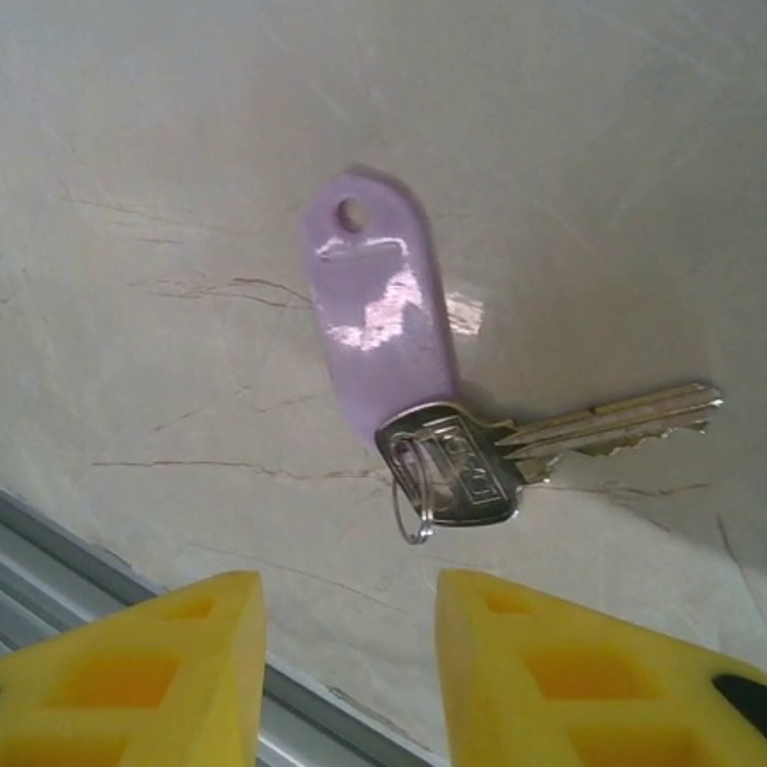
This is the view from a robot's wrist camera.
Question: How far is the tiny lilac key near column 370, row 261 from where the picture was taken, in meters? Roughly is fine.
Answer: 0.11

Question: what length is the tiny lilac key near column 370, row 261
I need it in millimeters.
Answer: 38

